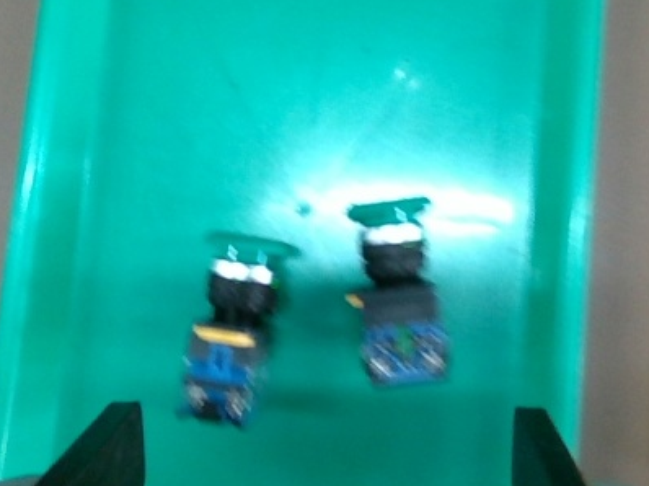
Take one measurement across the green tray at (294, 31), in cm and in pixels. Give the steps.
Physical size ≈ 24.8 cm
Edges: (17, 199), (587, 234)
Apparent size = √((587 − 17)² + (234 − 199)²) = 571 px
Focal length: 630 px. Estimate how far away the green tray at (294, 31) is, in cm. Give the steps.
Distance = focal length × physical size ÷ apparent size = 630 × 24.8 ÷ 571 = 27.4 cm
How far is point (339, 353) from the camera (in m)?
0.291
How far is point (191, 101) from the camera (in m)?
0.302
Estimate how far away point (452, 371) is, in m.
0.289
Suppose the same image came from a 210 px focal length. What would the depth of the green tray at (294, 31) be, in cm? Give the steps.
Distance = focal length × physical size ÷ apparent size = 210 × 24.8 ÷ 571 = 9.1 cm
